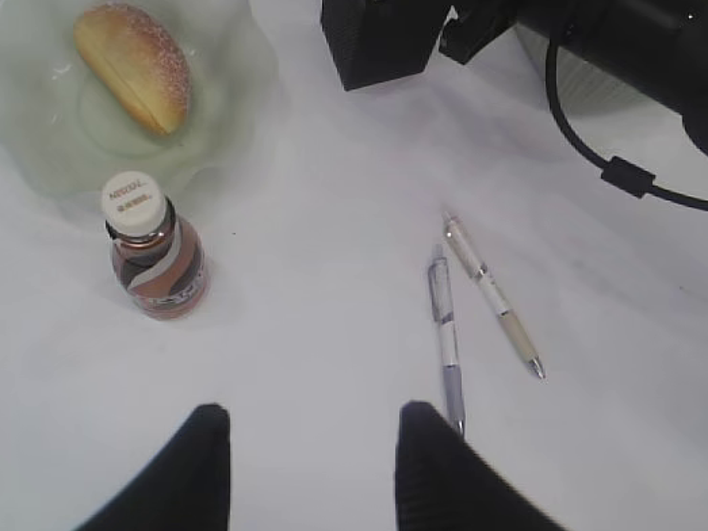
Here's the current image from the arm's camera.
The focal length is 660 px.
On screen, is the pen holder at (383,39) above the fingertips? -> Yes.
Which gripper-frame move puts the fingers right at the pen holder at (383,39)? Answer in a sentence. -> Travel 56 mm to the right, 58 mm up and 428 mm forward.
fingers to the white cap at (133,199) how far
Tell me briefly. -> Roughly 250 mm.
